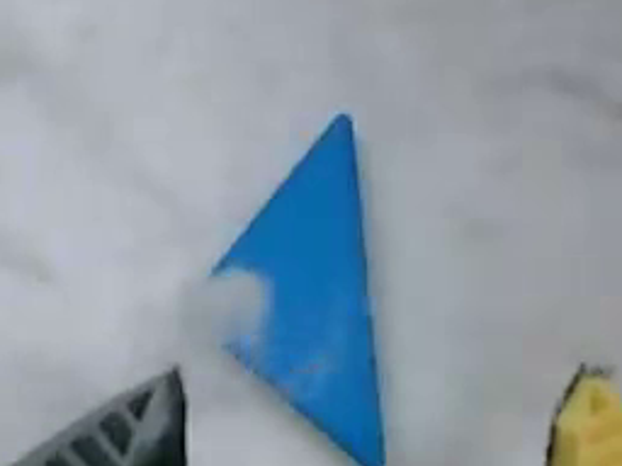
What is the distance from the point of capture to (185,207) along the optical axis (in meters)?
0.146

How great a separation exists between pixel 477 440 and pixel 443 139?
0.040m

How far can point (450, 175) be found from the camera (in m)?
0.140

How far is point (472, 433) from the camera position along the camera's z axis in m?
0.146

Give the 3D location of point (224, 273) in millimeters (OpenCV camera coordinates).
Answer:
(-11, 5, 146)

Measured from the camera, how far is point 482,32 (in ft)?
0.447

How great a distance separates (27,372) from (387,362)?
0.166 ft

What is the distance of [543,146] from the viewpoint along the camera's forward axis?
0.138m

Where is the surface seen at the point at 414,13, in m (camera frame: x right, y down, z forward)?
(0.013, -0.027, 0.137)

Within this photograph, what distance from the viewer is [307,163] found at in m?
0.141

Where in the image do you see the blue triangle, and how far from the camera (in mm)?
[309,280], 144 mm

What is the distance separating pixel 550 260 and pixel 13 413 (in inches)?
3.03

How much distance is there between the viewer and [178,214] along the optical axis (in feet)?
0.479

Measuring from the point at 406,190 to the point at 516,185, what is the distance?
13mm

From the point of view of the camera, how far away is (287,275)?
0.144m
